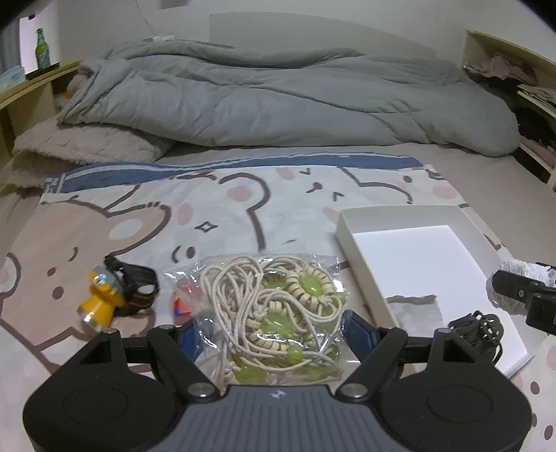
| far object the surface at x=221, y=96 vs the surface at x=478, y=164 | surface at x=478, y=164 |
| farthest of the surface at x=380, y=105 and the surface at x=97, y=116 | surface at x=380, y=105 |
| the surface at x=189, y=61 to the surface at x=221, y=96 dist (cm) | 20 |
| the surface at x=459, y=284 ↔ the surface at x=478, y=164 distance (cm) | 69 |
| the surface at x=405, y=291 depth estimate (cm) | 34 |
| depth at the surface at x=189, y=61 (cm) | 60 |
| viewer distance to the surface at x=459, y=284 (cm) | 35 |
